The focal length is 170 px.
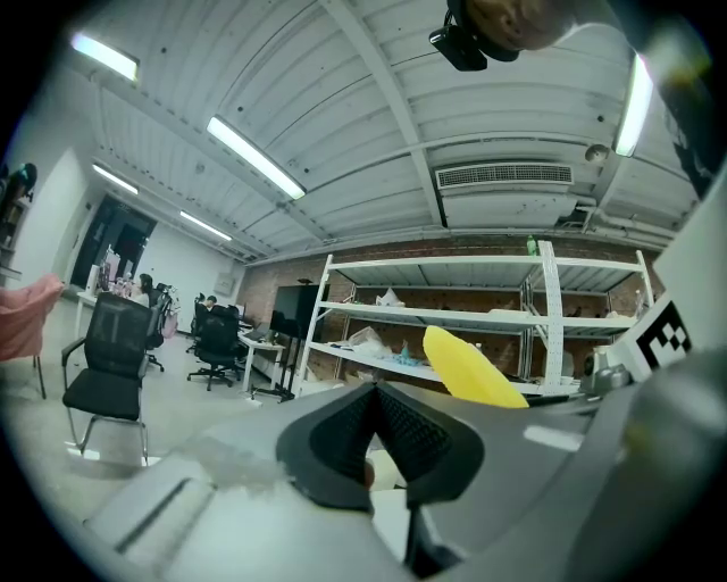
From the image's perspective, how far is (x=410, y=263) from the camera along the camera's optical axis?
1.293m

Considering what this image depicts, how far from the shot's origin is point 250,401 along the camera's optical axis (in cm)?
167.4

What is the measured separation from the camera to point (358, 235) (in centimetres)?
233.0

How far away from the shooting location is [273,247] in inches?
146.34

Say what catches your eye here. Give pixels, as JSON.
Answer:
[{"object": "corn cob", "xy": [471, 366]}]

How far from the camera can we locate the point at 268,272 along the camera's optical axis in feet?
11.744

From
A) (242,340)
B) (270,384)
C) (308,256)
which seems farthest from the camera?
(308,256)

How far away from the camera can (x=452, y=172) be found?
3.859 ft

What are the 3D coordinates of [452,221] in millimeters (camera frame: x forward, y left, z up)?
(1615, -895, 776)

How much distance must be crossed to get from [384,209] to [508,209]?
1.424m

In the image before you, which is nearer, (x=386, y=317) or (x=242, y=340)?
(x=386, y=317)

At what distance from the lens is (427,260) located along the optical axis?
4.033 ft

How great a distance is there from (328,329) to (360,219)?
1.620 meters

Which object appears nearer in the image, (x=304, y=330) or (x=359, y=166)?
(x=359, y=166)

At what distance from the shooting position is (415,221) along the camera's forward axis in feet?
7.095

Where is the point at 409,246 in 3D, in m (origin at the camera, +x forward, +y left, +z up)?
(2.053, -0.521, 0.605)

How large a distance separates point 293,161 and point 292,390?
2.931 metres

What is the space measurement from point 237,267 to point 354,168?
457.8cm
